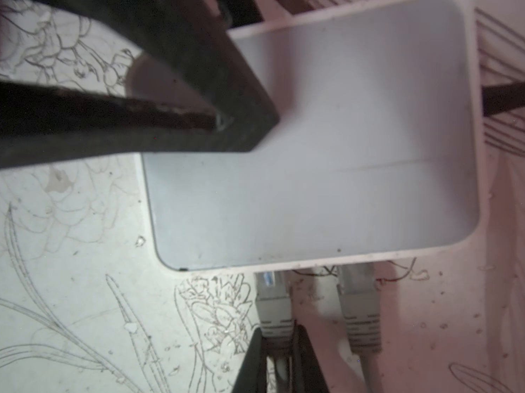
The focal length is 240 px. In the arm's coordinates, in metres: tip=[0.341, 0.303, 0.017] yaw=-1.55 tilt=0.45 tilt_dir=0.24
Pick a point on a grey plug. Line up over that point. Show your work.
Grey plug: at (274, 306)
Going straight down, the gripper lands at: (274, 341)
Offset right in the picture: about 0.000 m
Offset up in the picture: about 0.018 m
Picture right, in the arm's axes = (cos(yaw), sin(yaw)) = (cos(-1.55), sin(-1.55)) = (0.021, -1.000)
Picture up, in the arm's axes = (-sin(yaw), cos(yaw)) = (1.000, 0.021)
Move = offset right * picture right + offset up * picture up = 0.000 * (0.021, -1.000) + 0.018 * (1.000, 0.021) = (0.018, 0.000) m
Target = tip + move = (0.341, 0.303) + (0.018, 0.000) = (0.359, 0.303) m
Distance to move = sqrt(0.018^2 + 0.000^2) = 0.018 m
Already lined up (within 0.02 m)? 0.018 < 0.02, so yes
